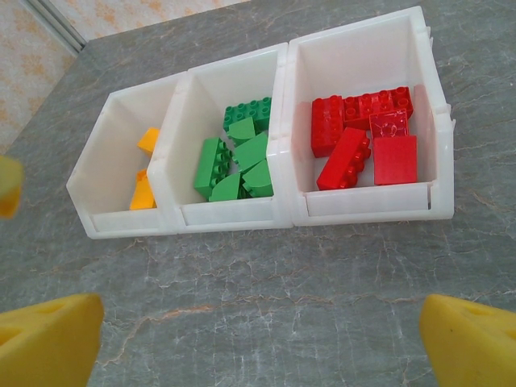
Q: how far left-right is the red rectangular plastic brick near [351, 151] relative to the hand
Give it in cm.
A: Roughly 7.8 cm right.
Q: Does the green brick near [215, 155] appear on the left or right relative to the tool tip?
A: Confirmed: left.
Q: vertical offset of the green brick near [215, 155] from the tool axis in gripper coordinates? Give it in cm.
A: Shift 4.0 cm down.
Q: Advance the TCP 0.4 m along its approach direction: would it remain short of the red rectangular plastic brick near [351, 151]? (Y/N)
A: N
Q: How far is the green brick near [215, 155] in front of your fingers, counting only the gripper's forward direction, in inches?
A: 9.8 in forward.
